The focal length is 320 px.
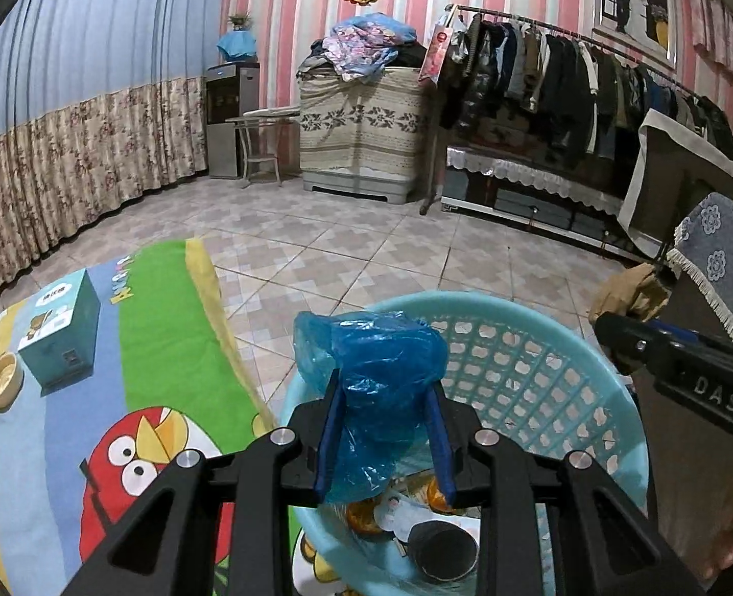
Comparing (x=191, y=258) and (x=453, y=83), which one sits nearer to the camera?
(x=191, y=258)

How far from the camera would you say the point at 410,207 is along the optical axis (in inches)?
75.96

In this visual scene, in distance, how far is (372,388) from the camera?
103 millimetres

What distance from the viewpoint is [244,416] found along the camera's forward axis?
184 millimetres

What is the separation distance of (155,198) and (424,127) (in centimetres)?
215.0

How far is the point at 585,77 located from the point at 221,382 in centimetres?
196.0

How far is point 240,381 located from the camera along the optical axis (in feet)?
0.713

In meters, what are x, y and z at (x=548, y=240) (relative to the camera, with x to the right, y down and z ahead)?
(1.128, -0.363, 1.714)

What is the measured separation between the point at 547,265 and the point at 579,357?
1.450 m

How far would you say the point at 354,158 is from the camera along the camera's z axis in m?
1.848

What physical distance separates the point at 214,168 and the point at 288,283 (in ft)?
6.600

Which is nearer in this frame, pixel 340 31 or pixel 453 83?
pixel 340 31

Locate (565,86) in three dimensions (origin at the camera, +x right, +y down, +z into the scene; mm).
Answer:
(1030, -1125, 1132)

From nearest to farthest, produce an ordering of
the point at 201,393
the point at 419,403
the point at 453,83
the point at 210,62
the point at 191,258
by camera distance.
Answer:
the point at 419,403, the point at 201,393, the point at 191,258, the point at 453,83, the point at 210,62

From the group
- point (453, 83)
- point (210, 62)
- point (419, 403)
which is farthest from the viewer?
point (210, 62)

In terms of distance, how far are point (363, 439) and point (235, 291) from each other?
1.127 meters

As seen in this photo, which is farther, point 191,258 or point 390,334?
point 191,258

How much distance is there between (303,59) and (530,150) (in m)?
1.888

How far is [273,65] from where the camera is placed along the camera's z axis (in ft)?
6.768

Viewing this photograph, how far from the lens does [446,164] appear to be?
5.854ft

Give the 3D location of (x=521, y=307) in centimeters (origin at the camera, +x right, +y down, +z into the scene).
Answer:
(13.6, 0.9, 25.5)

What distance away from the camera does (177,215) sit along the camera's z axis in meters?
1.748

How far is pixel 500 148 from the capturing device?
1.858 metres
